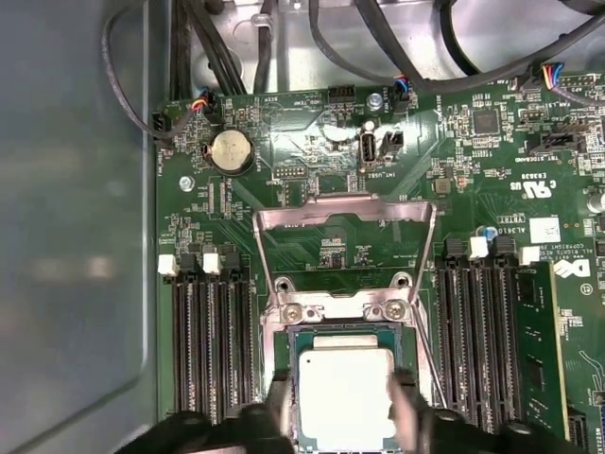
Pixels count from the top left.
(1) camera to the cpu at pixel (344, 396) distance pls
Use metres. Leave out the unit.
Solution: 0.165
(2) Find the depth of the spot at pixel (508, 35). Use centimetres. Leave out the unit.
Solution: 19.4
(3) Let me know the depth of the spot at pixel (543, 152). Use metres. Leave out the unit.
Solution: 0.174
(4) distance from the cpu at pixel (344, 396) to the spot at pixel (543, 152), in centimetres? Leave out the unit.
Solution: 14.5
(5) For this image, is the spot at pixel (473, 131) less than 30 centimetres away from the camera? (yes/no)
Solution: yes
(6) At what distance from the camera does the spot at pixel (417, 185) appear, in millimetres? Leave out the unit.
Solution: 178
